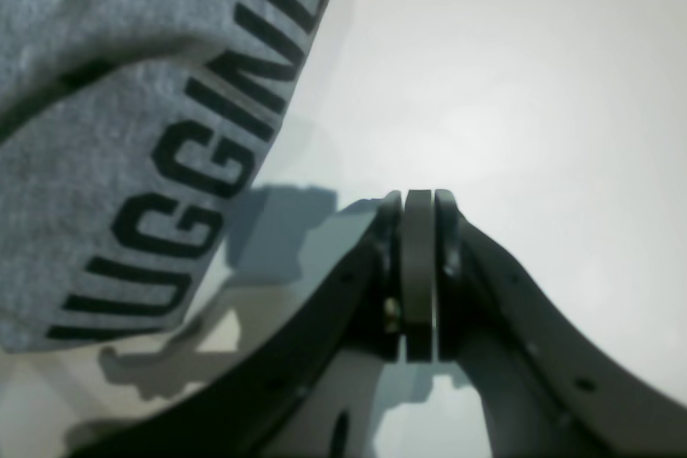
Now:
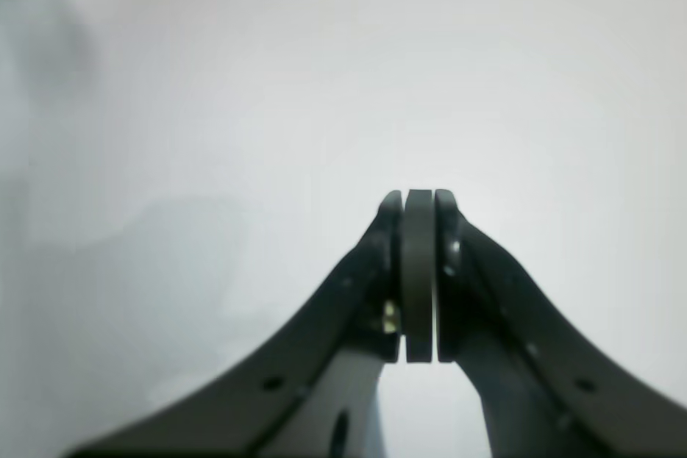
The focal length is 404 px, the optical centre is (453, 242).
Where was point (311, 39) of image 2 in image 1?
out of view
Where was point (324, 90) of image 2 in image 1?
out of view
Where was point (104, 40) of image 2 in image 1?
out of view
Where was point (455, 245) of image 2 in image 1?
on the gripper
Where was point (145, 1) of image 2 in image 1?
out of view
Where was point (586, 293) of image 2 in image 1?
[664, 268]
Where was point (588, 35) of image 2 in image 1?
out of view
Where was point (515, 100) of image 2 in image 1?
out of view
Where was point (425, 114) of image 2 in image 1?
out of view
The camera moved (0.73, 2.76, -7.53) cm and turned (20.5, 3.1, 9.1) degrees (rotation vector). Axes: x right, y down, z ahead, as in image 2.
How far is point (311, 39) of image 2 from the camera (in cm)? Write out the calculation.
Match in image 1: out of view, so can't triangulate
Depth ≈ 22.4 cm
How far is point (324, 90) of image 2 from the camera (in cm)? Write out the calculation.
Match in image 1: out of view, so can't triangulate
Depth ≈ 22.1 cm
